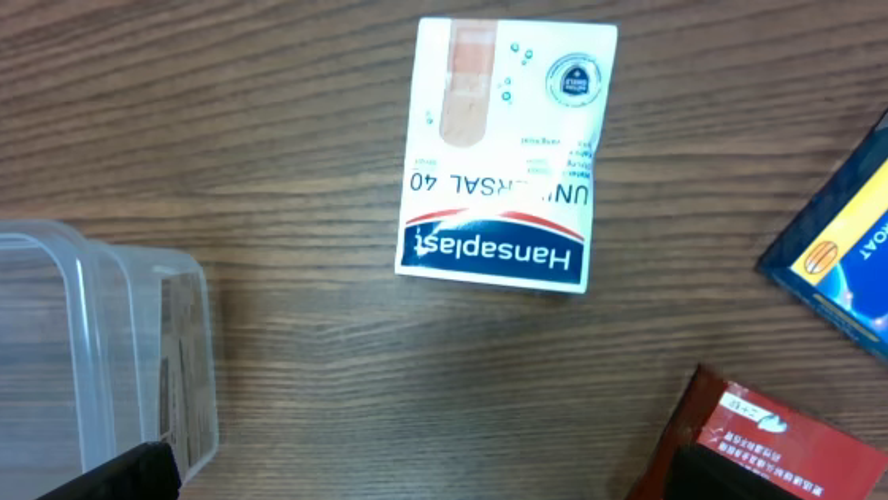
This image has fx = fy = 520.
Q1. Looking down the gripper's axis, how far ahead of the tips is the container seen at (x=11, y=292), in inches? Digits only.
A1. 7.0

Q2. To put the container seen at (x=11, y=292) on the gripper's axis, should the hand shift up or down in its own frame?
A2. down

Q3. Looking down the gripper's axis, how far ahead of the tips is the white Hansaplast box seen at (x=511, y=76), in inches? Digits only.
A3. 5.9

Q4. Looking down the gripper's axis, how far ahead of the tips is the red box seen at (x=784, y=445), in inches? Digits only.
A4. 3.6

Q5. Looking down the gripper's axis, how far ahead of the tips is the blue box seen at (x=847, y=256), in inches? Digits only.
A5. 4.6

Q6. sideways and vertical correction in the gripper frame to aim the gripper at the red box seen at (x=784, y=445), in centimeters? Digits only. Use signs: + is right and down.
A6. [+15.1, +7.6]

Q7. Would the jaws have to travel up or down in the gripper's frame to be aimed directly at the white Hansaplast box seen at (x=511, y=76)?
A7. up

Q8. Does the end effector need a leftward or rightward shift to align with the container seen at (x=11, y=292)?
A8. left

